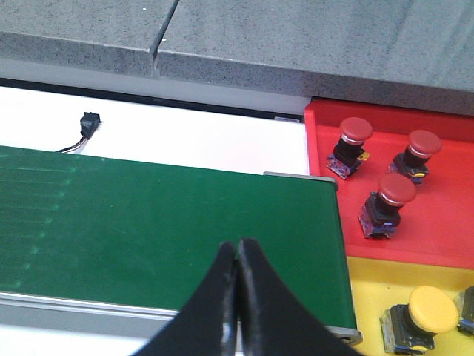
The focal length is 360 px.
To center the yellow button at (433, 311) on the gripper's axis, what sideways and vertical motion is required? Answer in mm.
Right 152 millimeters, then down 135 millimeters.
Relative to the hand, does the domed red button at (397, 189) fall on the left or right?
Right.
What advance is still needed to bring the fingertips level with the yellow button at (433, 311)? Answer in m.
Roughly 0.135 meters.
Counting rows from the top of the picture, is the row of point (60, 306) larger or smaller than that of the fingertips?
Larger.
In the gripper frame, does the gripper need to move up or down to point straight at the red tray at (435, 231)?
Down.
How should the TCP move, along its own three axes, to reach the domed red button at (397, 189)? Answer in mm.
Right 159 millimeters, then down 78 millimeters, then forward 243 millimeters.
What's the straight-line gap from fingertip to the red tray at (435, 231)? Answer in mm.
Roughly 394 millimeters.
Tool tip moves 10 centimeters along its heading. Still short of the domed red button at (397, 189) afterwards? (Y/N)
Y.
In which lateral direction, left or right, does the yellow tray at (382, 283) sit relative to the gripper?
Right.
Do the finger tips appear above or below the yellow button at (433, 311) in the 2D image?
Above.
